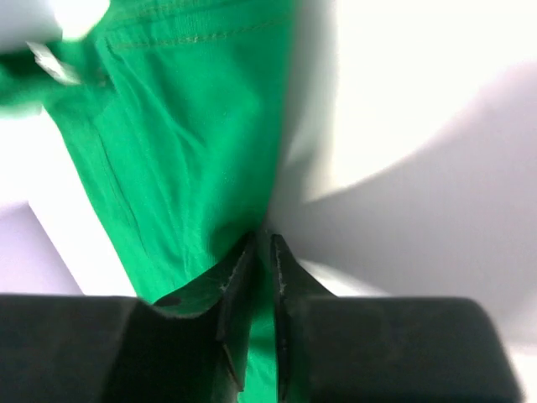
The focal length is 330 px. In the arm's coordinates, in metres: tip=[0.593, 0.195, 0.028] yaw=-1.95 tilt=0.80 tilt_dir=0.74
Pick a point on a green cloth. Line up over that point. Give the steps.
Green cloth: pixel (185, 143)
Going straight down, the gripper lands at: (263, 240)
Error right in the picture ≈ -0.040 m
Error up in the picture ≈ 0.039 m
Picture right, in the arm's axes = (cos(yaw), sin(yaw)) = (cos(-1.95), sin(-1.95)) = (-0.370, -0.929)
Picture up, in the arm's axes = (-sin(yaw), cos(yaw)) = (0.929, -0.370)
Move = error right × picture right + error up × picture up = -0.040 × (-0.370, -0.929) + 0.039 × (0.929, -0.370) = (0.051, 0.023) m
Goal = tip + move = (0.593, 0.195) + (0.051, 0.023) = (0.644, 0.218) m
Length of the move = √(0.051² + 0.023²) = 0.056 m
Lined up before the move (within 0.02 m)? 0.056 ≥ 0.02, so no
